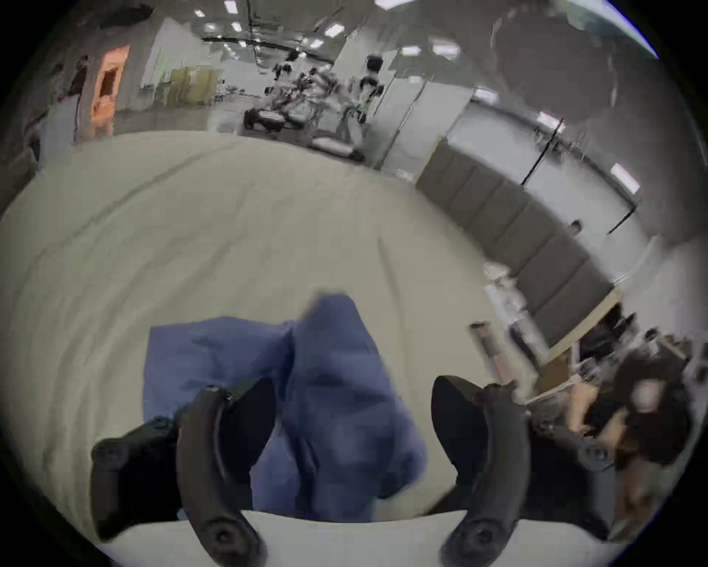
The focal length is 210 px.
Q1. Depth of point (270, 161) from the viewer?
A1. 53.7 cm.

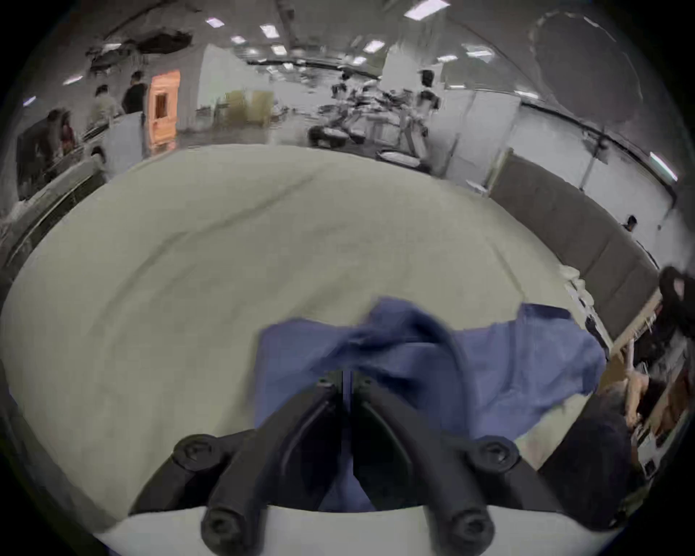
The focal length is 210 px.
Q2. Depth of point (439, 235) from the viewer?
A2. 38.2 cm.

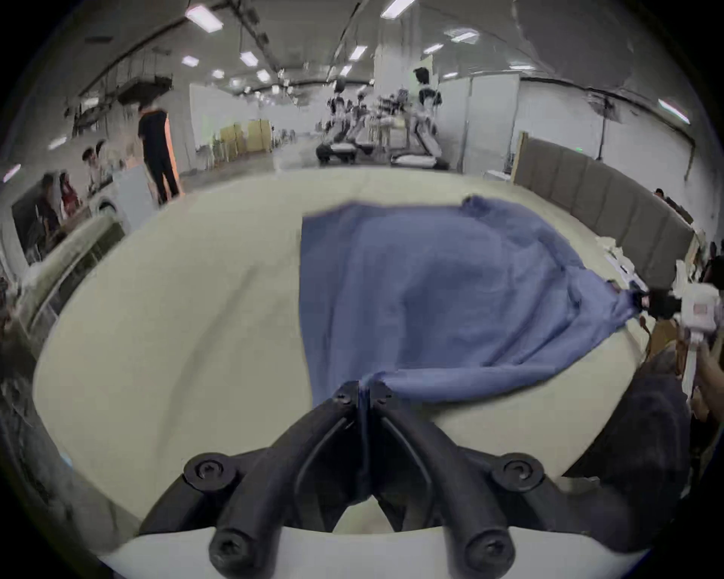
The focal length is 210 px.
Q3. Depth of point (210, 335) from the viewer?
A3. 18.8 cm.

